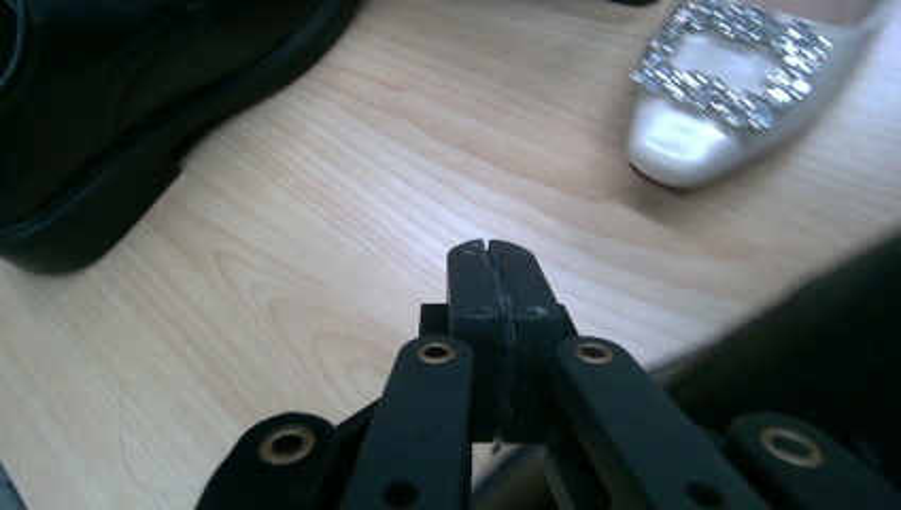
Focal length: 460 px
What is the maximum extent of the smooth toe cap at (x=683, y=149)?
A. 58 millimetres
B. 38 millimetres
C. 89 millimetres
B. 38 millimetres

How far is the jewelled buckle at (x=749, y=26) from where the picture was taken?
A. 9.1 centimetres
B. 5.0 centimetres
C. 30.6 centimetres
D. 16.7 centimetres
D. 16.7 centimetres

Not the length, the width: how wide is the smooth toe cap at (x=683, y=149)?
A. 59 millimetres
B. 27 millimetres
B. 27 millimetres

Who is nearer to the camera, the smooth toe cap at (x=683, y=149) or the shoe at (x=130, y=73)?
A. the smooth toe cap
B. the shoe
A. the smooth toe cap

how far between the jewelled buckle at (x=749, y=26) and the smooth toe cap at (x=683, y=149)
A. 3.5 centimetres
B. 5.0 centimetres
B. 5.0 centimetres

